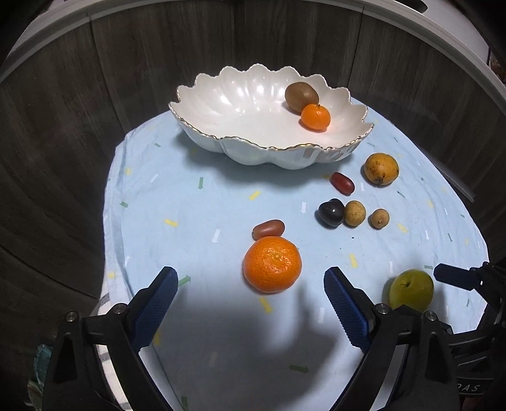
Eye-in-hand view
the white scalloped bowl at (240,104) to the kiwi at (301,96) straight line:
0.112 m
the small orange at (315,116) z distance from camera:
0.254 m
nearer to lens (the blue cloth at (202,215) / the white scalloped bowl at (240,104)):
the blue cloth
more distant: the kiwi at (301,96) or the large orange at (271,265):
the kiwi
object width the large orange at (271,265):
0.043 m
